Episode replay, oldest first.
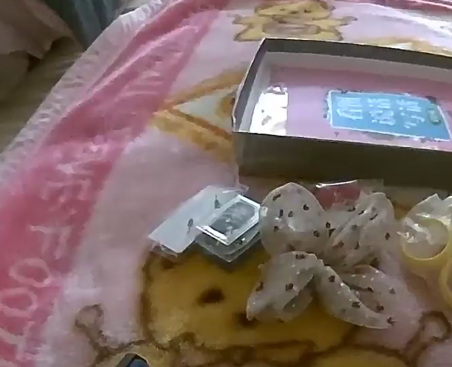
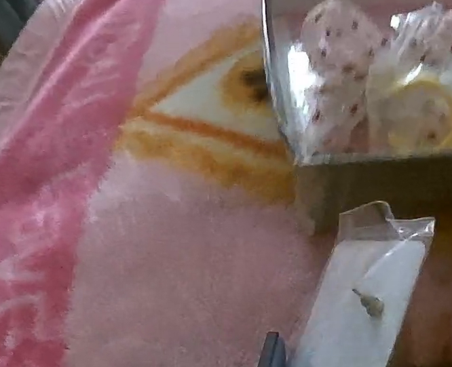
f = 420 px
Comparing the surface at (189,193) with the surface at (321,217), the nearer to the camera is the surface at (321,217).
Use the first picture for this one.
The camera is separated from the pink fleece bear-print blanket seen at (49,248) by 30.3 cm.
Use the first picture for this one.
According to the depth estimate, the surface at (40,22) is 53.4 cm from the camera.
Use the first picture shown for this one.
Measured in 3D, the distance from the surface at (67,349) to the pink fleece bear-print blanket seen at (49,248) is 9.6 cm.
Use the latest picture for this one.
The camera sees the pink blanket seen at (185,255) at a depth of 18.0 cm.
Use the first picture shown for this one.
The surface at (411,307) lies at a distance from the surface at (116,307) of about 18.2 cm.
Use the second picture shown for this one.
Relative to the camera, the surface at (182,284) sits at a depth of 17.0 cm.
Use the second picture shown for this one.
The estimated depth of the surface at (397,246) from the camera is 9.9 cm.
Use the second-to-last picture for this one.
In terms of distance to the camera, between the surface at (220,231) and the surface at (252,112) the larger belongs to the surface at (252,112).
